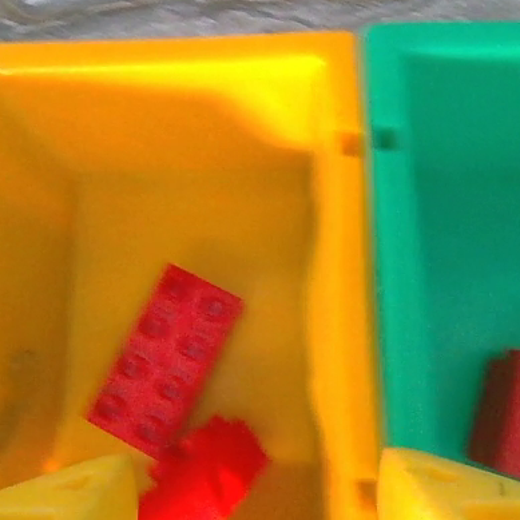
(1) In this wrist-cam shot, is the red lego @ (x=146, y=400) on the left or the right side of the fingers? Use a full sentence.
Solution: With the gripper as reference, the red lego @ (x=146, y=400) sits to the left.
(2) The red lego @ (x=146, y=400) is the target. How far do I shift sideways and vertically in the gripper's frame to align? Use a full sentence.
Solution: The alignment correction needed for the red lego @ (x=146, y=400) in the tool frame is 0.039 metres left and 0.046 metres down.
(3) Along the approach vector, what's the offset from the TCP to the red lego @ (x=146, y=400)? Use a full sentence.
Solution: The gripper's remaining advance to be level with the red lego @ (x=146, y=400) is 0.080 metres.
